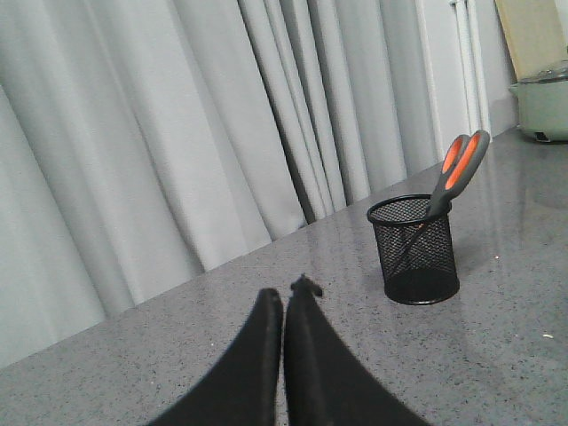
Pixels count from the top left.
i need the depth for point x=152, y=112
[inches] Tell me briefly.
Point x=152, y=112 has a depth from the camera of 24 inches.
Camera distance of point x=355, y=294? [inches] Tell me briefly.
The distance between the lens and point x=355, y=294 is 20 inches.
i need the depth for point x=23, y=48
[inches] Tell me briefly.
From the lens, point x=23, y=48 is about 21 inches away.
